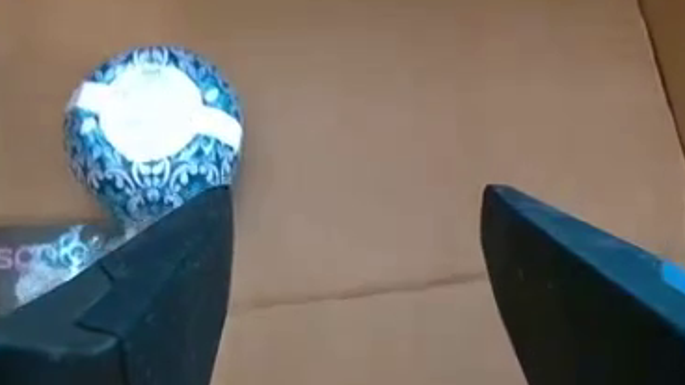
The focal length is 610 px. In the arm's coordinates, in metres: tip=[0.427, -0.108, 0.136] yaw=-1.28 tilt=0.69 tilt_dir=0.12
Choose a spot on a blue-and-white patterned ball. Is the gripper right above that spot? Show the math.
Blue-and-white patterned ball: pixel (153, 132)
Where the gripper would land: (284, 266)
Error right in the image ≈ -0.048 m
Error up in the image ≈ 0.037 m
Image right, in the arm's axes = (cos(yaw), sin(yaw)) = (cos(-1.28), sin(-1.28)) = (0.287, -0.958)
Image up, in the arm's axes = (-sin(yaw), cos(yaw)) = (0.958, 0.287)
Move = error right × image right + error up × image up = -0.048 × (0.287, -0.958) + 0.037 × (0.958, 0.287) = (0.022, 0.057) m
Goal = tip + move = (0.427, -0.108) + (0.022, 0.057) = (0.449, -0.051) m
Distance to move = √(0.022² + 0.057²) = 0.061 m
Lined up (within 0.02 m)? 0.061 ≥ 0.02, so no
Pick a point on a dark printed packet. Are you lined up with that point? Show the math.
Dark printed packet: pixel (17, 276)
Where the gripper would land: (284, 266)
Error right in the image ≈ -0.100 m
Error up in the image ≈ -0.007 m
Image right, in the arm's axes = (cos(yaw), sin(yaw)) = (cos(-1.28), sin(-1.28)) = (0.287, -0.958)
Image up, in the arm's axes = (-sin(yaw), cos(yaw)) = (0.958, 0.287)
Move = error right × image right + error up × image up = -0.100 × (0.287, -0.958) + (-0.007) × (0.958, 0.287) = (-0.035, 0.094) m
Goal = tip + move = (0.427, -0.108) + (-0.035, 0.094) = (0.392, -0.014) m
Distance to move = √((-0.035)² + 0.094²) = 0.100 m
Lined up (within 0.02 m)? 0.100 ≥ 0.02, so no
